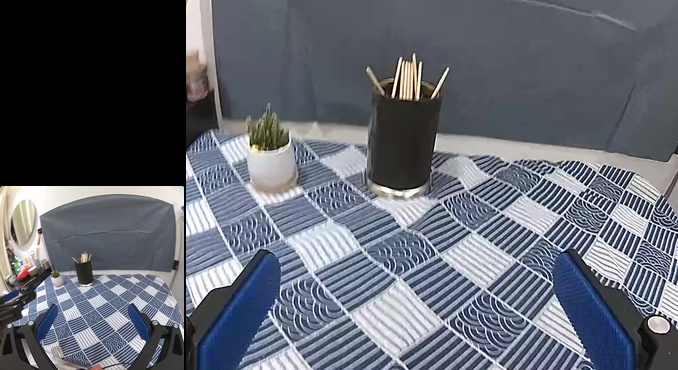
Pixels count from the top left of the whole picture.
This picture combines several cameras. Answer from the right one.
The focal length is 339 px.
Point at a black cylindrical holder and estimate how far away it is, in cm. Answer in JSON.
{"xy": [402, 149], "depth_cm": 49.7}
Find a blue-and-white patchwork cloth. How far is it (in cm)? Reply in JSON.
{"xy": [416, 294], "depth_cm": 37.3}
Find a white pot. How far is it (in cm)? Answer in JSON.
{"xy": [271, 156], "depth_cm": 46.7}
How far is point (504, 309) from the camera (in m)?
0.365
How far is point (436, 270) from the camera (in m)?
0.412
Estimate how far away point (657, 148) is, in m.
0.743
